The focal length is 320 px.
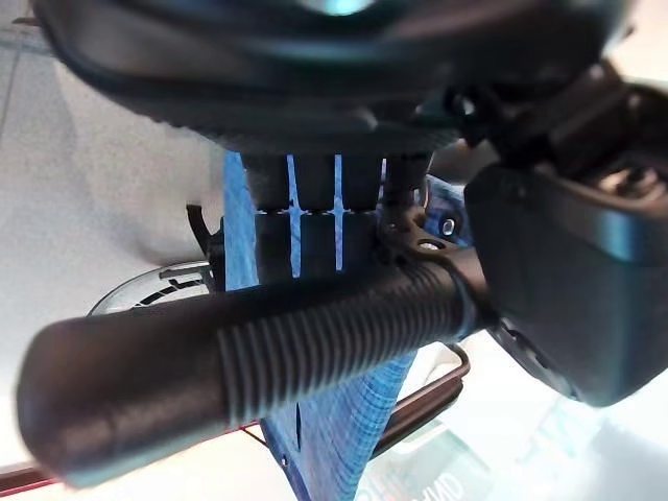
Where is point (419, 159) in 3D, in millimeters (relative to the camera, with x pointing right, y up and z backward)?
(26, 38, -118)

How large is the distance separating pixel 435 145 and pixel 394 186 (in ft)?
0.174

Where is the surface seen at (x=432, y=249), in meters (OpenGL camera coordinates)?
(0.027, 0.004, -0.102)

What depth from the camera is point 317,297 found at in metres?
0.076

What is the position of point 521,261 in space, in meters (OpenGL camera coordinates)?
(0.037, 0.000, -0.069)

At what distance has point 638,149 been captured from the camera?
5.5 cm

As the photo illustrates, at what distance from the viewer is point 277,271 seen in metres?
0.124

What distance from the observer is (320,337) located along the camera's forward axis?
69mm

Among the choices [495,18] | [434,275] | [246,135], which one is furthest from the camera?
[434,275]

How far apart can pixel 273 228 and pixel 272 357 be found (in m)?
0.070

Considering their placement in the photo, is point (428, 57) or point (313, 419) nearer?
point (428, 57)

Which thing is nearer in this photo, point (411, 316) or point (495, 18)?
point (495, 18)

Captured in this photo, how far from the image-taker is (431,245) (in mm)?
105

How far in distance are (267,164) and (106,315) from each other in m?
0.067

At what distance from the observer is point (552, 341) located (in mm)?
72

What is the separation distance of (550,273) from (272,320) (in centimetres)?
5.8

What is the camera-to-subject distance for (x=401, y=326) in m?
0.080

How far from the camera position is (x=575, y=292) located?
62mm

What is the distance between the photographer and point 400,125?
65mm

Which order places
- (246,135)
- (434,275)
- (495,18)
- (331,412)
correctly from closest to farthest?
(495,18), (246,135), (434,275), (331,412)

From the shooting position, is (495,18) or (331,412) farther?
(331,412)

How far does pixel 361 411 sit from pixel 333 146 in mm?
146

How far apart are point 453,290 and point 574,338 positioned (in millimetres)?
30
